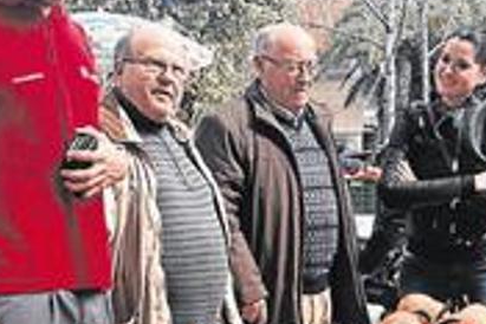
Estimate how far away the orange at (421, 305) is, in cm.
227.9
